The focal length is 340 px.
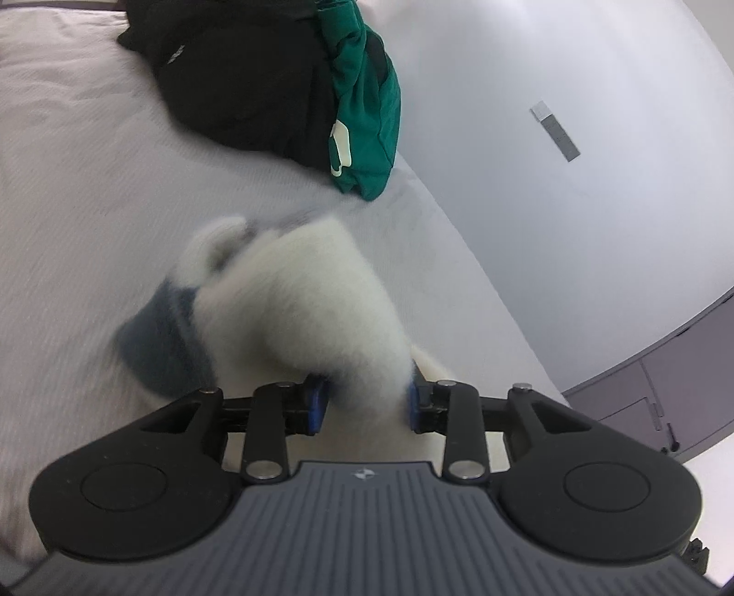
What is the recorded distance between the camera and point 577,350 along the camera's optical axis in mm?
1819

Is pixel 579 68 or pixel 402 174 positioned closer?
pixel 402 174

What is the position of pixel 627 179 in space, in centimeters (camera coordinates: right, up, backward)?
(138.3, 58.0, -139.9)

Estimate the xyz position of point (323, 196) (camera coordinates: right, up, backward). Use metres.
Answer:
(-0.079, 0.153, -0.562)

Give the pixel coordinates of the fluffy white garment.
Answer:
(312, 312)

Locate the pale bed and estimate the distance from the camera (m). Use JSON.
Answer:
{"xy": [92, 193], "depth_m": 0.248}

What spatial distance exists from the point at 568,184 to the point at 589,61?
2.427 feet

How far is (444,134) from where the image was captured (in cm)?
175.2

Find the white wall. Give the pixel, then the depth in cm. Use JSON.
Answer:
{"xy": [574, 206], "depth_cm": 158.7}

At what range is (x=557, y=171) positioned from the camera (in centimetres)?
156.9

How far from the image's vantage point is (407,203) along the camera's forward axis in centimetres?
81.7

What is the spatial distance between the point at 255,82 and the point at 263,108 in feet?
0.13

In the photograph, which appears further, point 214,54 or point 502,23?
point 502,23

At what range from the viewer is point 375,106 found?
517 mm

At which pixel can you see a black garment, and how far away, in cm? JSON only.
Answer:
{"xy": [239, 74], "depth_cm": 37.6}

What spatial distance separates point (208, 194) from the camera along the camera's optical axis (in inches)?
14.63

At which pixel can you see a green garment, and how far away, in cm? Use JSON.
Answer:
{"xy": [367, 106], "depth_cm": 51.5}

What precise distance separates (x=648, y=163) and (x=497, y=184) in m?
0.91

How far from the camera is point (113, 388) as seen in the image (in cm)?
19.8

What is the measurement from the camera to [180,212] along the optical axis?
1.075ft

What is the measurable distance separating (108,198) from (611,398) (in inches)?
89.15

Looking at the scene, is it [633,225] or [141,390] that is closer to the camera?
[141,390]
